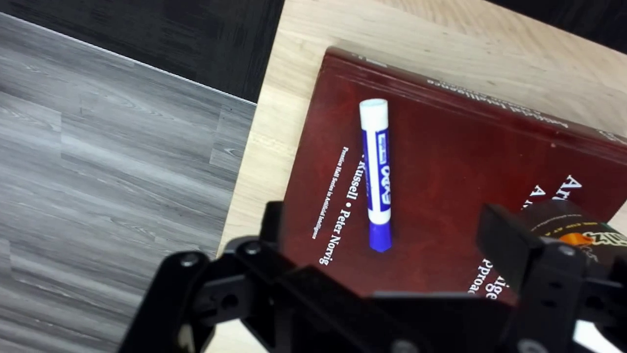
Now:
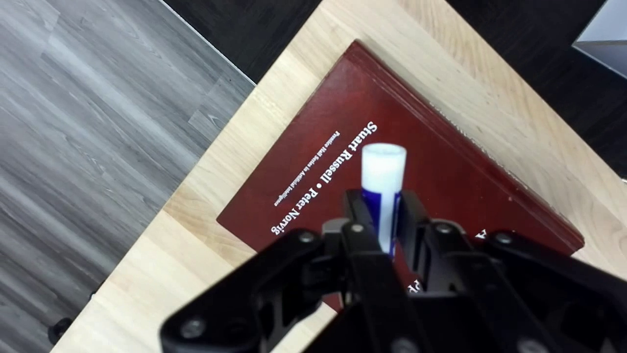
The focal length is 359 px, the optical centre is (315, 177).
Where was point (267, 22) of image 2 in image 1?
[242, 41]
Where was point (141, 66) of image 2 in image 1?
[147, 130]
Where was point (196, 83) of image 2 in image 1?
[202, 125]
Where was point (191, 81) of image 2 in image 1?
[197, 125]
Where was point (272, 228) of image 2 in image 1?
[320, 260]
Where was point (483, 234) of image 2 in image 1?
[537, 190]
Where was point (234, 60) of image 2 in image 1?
[227, 89]
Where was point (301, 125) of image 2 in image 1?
[307, 154]
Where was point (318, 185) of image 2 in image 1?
[348, 204]
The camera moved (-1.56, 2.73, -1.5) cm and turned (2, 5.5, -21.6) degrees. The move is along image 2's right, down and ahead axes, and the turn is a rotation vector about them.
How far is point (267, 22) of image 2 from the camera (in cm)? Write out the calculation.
Match in image 1: (242, 41)
Lens distortion: small
With the camera's turn undone = (242, 41) rotated by (-2, -5.5, 21.6) degrees = (261, 29)
Shift in y = 29 - 22 = 7 px, too small to triangulate
Depth by eye ≈ 112.2 cm
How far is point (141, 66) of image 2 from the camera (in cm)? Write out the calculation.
Match in image 1: (147, 130)
Lens distortion: small
With the camera's turn undone = (147, 130) rotated by (-2, -5.5, 21.6) degrees = (134, 73)
Shift in x = 134 - 141 = -7 px, too small to triangulate
Depth by eye ≈ 123.1 cm
